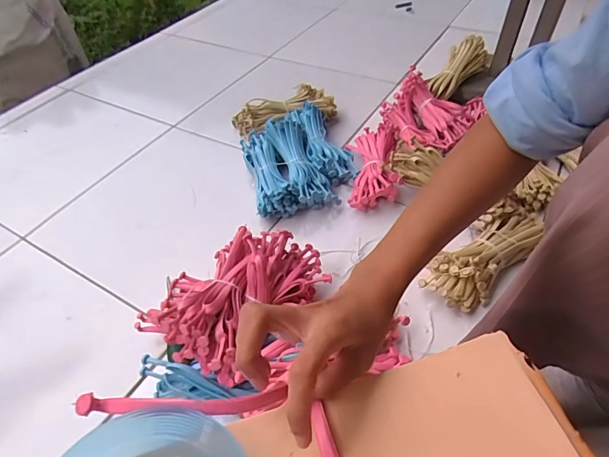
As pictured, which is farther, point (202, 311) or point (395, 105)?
point (395, 105)

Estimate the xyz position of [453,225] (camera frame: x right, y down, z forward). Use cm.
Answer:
(12.2, -0.2, 33.1)

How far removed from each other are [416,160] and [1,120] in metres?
0.977

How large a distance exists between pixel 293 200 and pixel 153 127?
1.649 feet

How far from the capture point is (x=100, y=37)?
1693 mm

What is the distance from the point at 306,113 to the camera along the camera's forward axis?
822 mm

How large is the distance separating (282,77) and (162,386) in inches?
35.74

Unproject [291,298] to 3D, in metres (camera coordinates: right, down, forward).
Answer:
(-0.017, 0.096, 0.556)

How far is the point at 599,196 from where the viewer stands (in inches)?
9.27

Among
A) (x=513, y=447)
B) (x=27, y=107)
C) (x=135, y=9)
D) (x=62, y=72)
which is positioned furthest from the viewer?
(x=135, y=9)

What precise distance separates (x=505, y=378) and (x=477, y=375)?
0.058 feet

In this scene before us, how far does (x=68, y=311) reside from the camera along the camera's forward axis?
0.769 metres

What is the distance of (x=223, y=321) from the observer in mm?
492

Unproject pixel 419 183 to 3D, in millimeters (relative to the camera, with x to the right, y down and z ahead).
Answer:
(196, -76, 688)

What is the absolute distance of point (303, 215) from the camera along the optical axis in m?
0.722

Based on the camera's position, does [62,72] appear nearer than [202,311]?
No

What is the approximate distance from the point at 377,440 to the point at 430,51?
1.062 meters

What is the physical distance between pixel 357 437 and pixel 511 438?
95 millimetres

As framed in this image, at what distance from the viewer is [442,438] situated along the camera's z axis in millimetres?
254

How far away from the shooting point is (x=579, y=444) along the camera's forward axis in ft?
0.802

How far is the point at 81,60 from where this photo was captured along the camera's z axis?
1378 millimetres

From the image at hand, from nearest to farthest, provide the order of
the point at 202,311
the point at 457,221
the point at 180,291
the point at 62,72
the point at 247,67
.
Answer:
the point at 457,221 < the point at 202,311 < the point at 180,291 < the point at 62,72 < the point at 247,67

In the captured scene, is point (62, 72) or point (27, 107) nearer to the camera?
point (27, 107)
